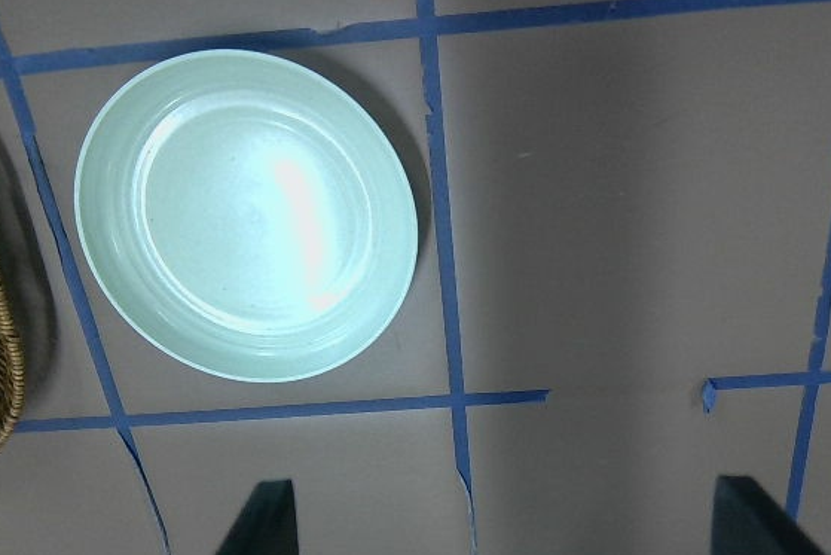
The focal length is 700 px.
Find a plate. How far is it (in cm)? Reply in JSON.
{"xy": [244, 207], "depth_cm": 41.1}
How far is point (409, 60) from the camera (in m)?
0.380
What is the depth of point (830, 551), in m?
0.524
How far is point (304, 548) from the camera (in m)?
0.531
